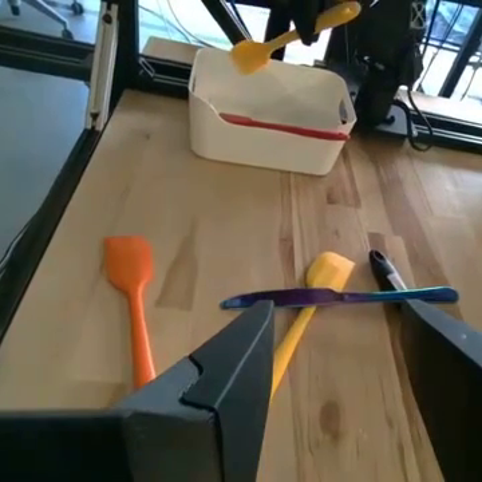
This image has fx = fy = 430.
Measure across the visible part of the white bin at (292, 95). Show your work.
Physical size ≈ 18.4 cm
Edge pixels: (189, 99), (349, 130)
Size in pixels = √((349 − 189)² + (130 − 99)²) = 163 px
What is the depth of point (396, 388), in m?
0.368
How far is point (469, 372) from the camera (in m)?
0.071
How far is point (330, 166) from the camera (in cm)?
54.6
